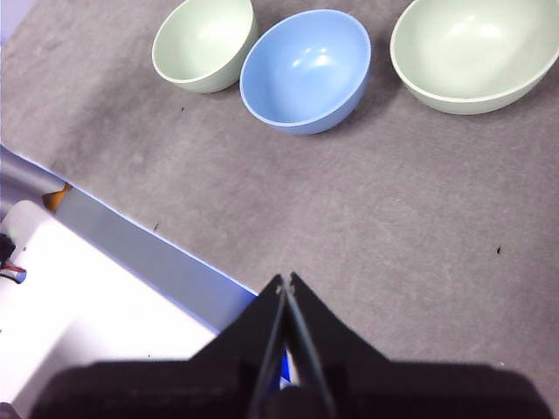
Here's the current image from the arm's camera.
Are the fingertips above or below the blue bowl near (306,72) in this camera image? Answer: below
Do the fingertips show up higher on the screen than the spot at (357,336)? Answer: yes
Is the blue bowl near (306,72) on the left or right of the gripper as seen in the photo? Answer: right
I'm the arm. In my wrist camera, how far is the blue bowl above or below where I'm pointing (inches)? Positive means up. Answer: +2.2
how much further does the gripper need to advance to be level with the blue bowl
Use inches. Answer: 14.1
